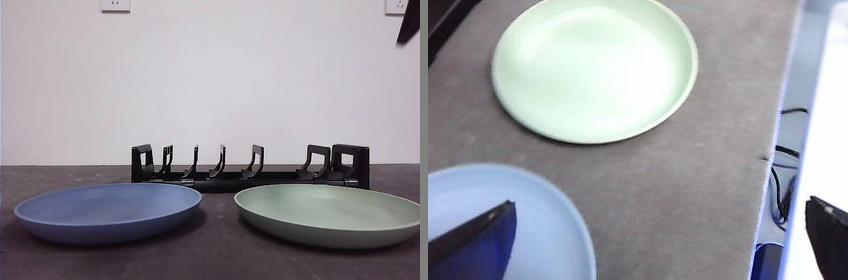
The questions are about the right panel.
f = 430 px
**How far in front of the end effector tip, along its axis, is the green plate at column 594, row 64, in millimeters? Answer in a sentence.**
That'd be 335 mm.

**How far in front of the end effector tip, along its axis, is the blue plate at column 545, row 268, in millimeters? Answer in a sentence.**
That'd be 164 mm.

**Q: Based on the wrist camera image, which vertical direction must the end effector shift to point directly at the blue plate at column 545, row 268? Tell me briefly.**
Needs to go down.

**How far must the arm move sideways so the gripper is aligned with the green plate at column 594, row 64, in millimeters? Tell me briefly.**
About 70 mm to the left.

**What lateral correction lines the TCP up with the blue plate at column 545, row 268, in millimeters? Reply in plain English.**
For the blue plate at column 545, row 268: 91 mm to the left.

